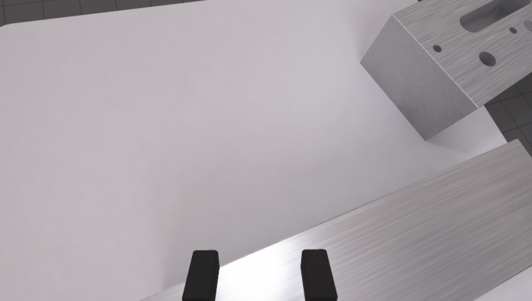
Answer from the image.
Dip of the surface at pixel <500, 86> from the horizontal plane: 0°
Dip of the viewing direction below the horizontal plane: 67°
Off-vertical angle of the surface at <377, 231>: 90°
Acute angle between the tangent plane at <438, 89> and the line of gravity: 0°
